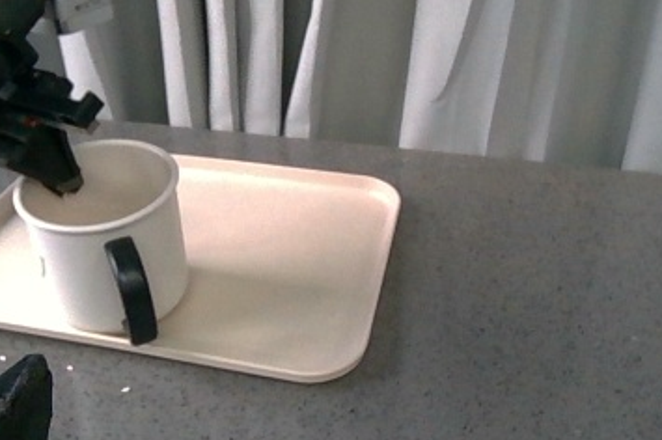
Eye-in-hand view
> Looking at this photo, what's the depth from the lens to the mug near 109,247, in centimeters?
roughly 40.8 cm
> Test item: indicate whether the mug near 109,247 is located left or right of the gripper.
left
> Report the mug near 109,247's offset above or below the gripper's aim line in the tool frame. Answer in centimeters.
15.0 cm down
